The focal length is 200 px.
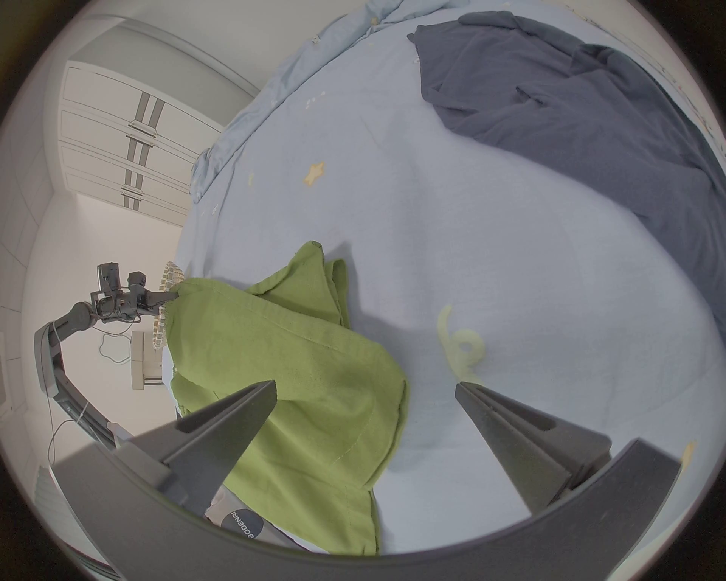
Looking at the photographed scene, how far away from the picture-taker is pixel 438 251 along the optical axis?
11.3cm

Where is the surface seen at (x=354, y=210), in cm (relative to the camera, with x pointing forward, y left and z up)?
(15.6, 0.7, 6.6)

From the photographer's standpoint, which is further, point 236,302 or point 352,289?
point 236,302

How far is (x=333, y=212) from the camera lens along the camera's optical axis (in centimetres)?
16.9

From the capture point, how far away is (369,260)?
0.138 metres

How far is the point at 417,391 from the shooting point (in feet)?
0.338

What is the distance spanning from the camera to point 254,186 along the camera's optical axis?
300mm

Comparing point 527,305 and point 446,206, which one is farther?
point 446,206

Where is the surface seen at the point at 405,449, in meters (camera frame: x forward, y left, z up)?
(0.098, -0.026, -0.096)

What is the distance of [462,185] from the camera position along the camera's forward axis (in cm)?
11.1

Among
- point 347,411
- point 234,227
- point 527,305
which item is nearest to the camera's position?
point 527,305

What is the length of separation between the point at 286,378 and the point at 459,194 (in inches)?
6.66

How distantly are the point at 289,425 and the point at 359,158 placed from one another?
9.38 inches

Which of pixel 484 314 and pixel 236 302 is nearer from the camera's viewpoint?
pixel 484 314

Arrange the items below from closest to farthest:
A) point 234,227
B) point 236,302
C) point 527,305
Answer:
point 527,305 → point 236,302 → point 234,227

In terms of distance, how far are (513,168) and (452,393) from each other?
0.465 feet

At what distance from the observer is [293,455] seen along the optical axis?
13.6cm

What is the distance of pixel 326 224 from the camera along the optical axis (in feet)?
0.561

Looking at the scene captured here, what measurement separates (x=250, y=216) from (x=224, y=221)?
0.148 metres

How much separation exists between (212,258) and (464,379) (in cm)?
46.9

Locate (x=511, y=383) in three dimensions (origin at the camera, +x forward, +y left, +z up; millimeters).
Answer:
(78, -75, -47)

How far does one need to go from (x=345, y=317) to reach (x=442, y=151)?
14.4cm

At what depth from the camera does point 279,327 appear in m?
0.140
